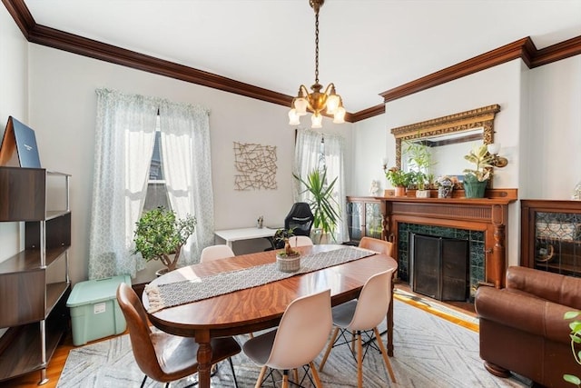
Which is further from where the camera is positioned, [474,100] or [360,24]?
[474,100]

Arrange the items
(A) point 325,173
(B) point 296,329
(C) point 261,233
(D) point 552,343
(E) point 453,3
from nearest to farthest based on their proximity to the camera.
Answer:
1. (B) point 296,329
2. (D) point 552,343
3. (E) point 453,3
4. (C) point 261,233
5. (A) point 325,173

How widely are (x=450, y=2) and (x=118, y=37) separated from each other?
3100mm

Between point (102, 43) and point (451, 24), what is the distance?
3.49 metres

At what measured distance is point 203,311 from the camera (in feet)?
4.10

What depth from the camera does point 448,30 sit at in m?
2.42

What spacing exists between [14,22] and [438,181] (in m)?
4.57

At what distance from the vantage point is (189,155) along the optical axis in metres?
3.20

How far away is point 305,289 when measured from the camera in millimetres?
1543

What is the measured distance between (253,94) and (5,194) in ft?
9.54

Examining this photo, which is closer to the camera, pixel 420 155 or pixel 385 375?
pixel 385 375

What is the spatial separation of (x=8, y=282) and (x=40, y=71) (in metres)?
2.03

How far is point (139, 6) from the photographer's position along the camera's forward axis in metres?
2.12

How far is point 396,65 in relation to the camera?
313 cm

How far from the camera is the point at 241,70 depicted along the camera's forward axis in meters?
3.23

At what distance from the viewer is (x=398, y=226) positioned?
3.73 m

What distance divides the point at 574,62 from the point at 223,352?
4192 millimetres

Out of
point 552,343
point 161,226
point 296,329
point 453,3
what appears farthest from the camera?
point 161,226

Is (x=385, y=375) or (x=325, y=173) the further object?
(x=325, y=173)

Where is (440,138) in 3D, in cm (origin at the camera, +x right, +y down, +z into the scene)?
(203, -75, 339)

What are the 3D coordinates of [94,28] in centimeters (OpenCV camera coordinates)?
(-188, -159, 241)

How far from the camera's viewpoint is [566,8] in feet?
6.98

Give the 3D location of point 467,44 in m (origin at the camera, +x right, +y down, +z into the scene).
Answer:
(1.89, -1.59, 2.67)
